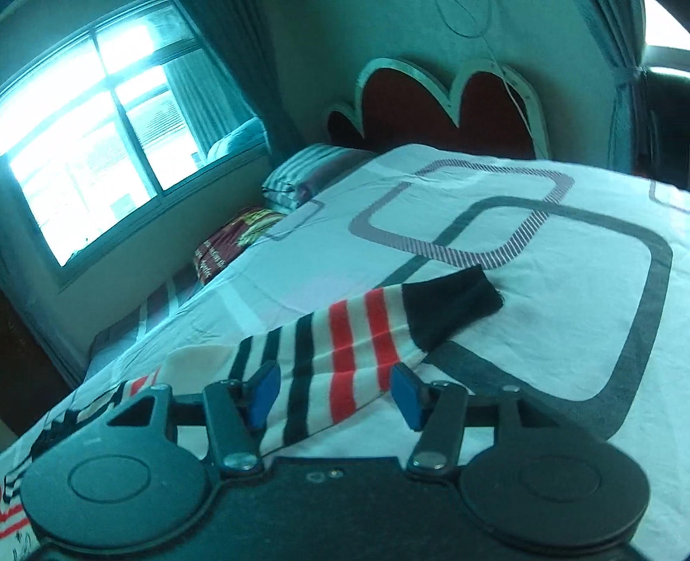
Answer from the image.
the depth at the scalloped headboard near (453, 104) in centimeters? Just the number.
112.1
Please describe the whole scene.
This is a bedroom with a large bed covered in a pale sheet with rounded rectangle patterns. A striped piece of clothing lies across the bed, and pillows rest near the wall by a bright window. Dark gripper parts fill the bottom of the view.
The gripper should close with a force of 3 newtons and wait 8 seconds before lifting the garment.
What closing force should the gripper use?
The gripper should close with a force of 3 newtons.
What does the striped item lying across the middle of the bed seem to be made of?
It seems to be made of soft knitted fabric.
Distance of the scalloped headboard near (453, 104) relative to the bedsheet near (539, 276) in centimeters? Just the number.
122.9
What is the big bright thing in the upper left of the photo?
It is a window with daylight coming through it.
